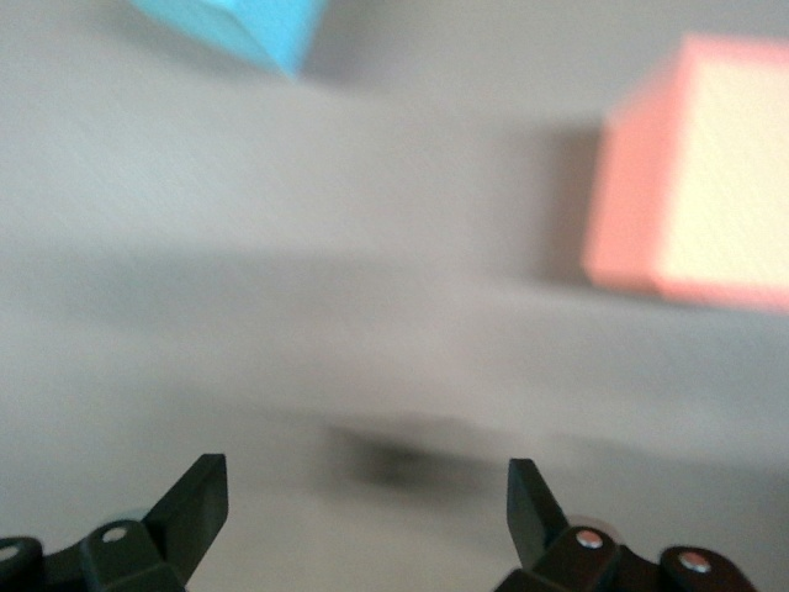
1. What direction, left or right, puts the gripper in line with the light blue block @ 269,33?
left
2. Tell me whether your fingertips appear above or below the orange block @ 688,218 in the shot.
below
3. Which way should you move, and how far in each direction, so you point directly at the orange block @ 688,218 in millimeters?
76 to the right and 86 up
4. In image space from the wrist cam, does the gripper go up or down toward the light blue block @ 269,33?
up
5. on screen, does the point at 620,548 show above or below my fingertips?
below
